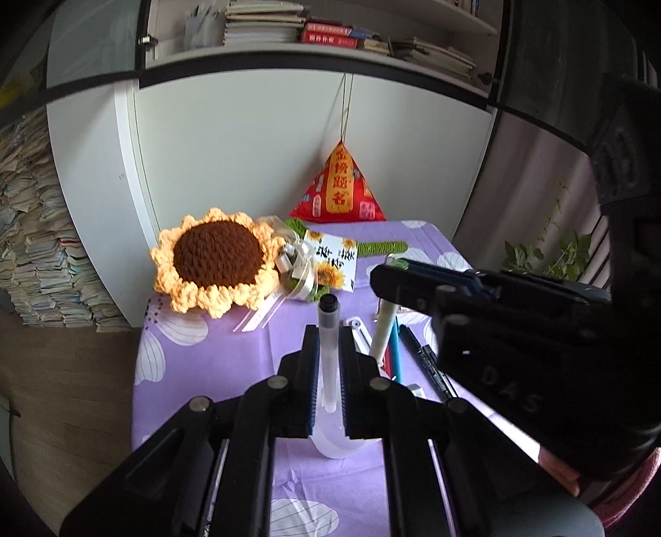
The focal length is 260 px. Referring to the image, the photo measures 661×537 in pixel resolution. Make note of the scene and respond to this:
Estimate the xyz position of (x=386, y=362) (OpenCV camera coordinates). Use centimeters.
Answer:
(7.0, 11.7, 29.6)

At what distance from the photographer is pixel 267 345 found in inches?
11.87

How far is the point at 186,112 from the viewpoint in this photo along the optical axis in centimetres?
42.6

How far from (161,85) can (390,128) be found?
0.59m

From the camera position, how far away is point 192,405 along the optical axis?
63 mm

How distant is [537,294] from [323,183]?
1.731 ft

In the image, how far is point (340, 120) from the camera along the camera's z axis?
555 mm

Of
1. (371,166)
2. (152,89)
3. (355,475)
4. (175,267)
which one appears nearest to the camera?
(355,475)

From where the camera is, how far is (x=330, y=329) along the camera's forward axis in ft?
0.36

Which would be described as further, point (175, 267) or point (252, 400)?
point (175, 267)

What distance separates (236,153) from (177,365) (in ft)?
1.60

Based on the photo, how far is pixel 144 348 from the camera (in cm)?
26.2

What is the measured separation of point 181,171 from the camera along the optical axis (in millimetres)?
518

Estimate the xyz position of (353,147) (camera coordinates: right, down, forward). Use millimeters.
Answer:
(61, -321, 616)

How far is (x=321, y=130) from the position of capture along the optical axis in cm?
56.2

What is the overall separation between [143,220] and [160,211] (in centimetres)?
5.9

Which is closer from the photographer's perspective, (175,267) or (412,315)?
(175,267)

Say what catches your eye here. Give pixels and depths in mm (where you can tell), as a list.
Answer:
- crochet sunflower (219, 256): 309 mm
- green cap (397, 263)
- black marker (430, 364)
- frosted plastic cup (333, 449): 210 mm
- purple flowered tablecloth (215, 364): 272 mm
- black cap (329, 303): 103 mm
